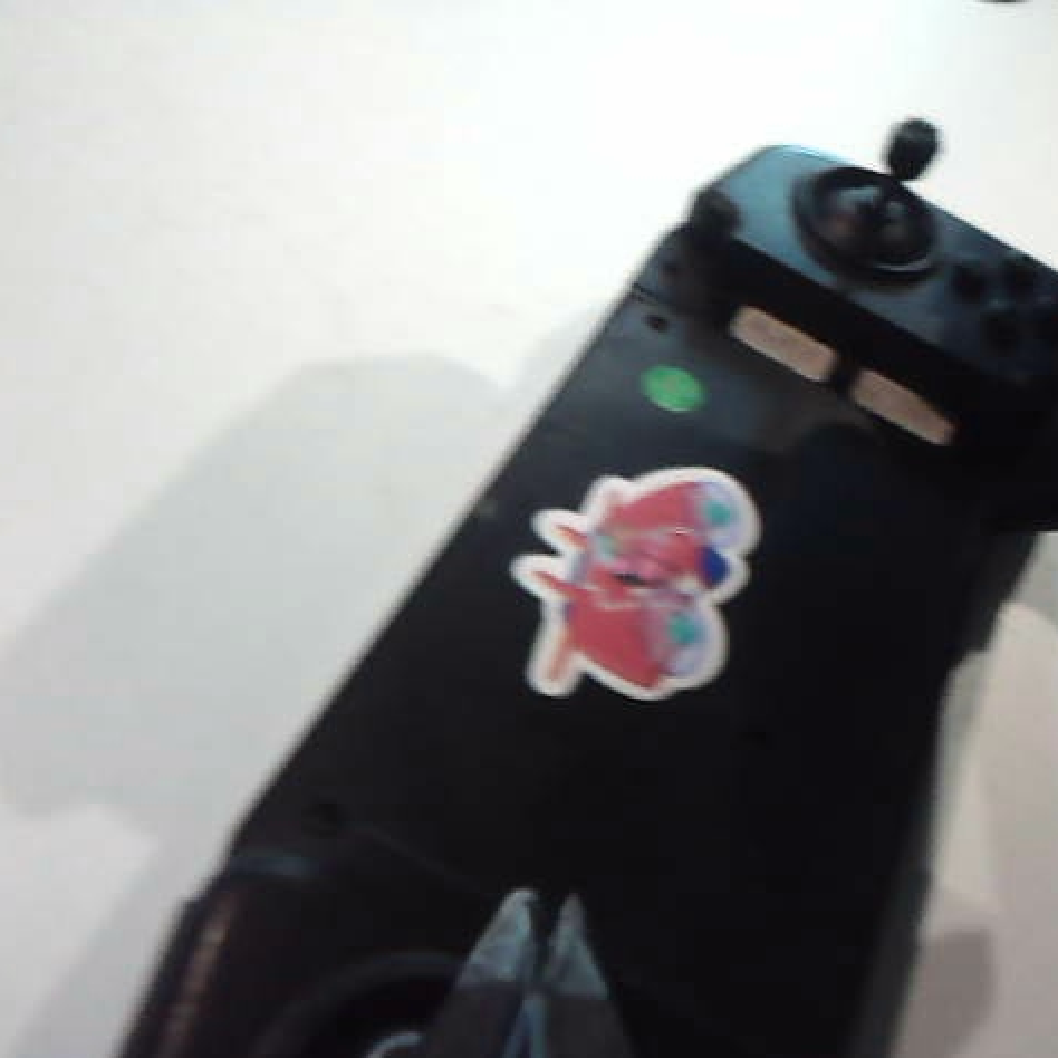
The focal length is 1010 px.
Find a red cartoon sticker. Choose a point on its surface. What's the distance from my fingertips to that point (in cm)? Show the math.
Where the fingertips would meet: at (542, 944), depth ≈ 9.5 cm
Red cartoon sticker: at (655, 545), depth ≈ 15.8 cm
Ahead = object depth - fingertip depth = 15.8 - 9.5 = 6.3 cm
Right of the fingertips ≈ 1.1 cm
Down from the fingertips ≈ -3.7 cm
Total distance = √(ahead² + right² + down²) = √(6.3² + 1.1² + (-3.7)²) = 7.4 cm
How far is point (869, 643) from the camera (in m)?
0.160
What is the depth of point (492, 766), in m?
0.132
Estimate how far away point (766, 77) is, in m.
0.281
